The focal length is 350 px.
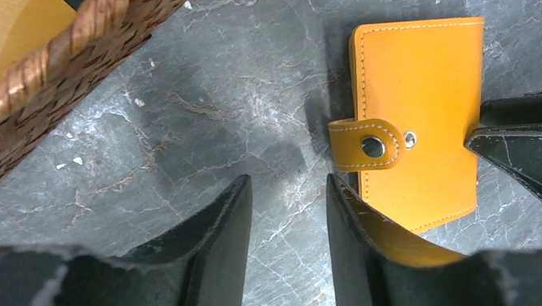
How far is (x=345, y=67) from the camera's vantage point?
15.8 centimetres

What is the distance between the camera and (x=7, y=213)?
13.3 centimetres

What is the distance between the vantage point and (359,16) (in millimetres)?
153

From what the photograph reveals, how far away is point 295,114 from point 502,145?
10.1cm

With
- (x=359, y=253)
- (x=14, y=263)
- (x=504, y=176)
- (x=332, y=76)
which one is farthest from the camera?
(x=504, y=176)

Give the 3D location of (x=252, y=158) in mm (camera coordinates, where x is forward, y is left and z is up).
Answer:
(156, 8, -2)

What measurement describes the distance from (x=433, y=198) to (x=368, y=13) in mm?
98

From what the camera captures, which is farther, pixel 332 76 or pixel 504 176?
pixel 504 176

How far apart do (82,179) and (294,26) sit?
0.105 meters

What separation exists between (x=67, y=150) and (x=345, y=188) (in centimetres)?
10.3

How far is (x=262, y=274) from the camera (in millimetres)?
173

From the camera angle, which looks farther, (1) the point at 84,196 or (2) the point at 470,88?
(2) the point at 470,88

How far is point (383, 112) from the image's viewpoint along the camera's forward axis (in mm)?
150

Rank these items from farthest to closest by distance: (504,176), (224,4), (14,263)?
1. (504,176)
2. (224,4)
3. (14,263)

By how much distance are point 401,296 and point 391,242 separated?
2.8cm

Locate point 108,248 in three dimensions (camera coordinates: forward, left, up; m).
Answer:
(0.147, 0.066, -0.039)

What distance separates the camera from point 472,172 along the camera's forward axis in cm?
18.1

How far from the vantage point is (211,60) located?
14.0cm

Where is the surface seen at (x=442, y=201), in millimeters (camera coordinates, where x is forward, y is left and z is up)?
(177, -90, -26)

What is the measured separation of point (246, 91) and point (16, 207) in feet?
0.315

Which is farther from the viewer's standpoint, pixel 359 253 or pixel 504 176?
pixel 504 176

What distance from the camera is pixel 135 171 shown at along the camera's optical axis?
5.61 inches

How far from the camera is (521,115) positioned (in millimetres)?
169
